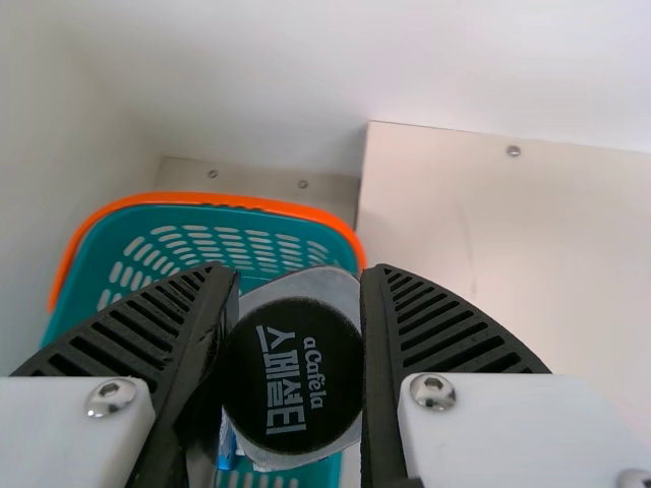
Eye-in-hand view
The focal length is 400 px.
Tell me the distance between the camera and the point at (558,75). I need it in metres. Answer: It's roughly 0.369 meters from the lens.
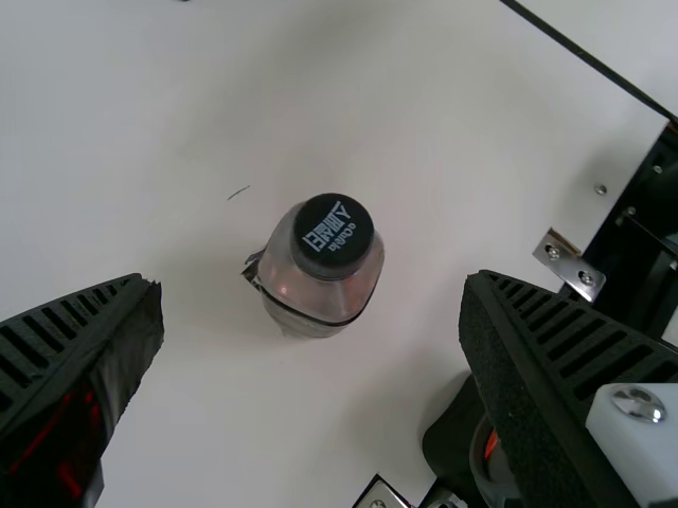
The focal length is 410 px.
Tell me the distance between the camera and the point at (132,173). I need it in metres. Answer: It's roughly 0.361 meters from the lens.
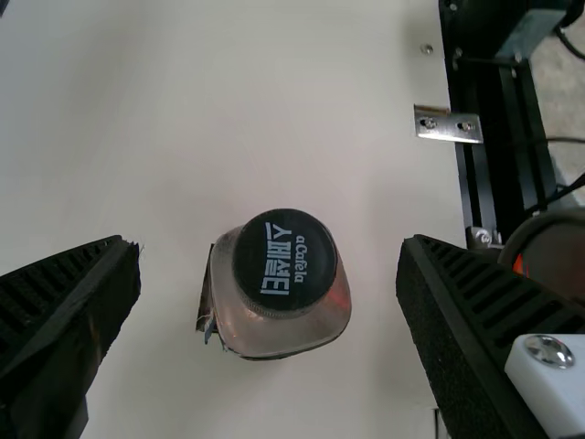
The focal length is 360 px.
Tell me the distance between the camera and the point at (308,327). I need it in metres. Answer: It's roughly 0.150 meters from the lens.
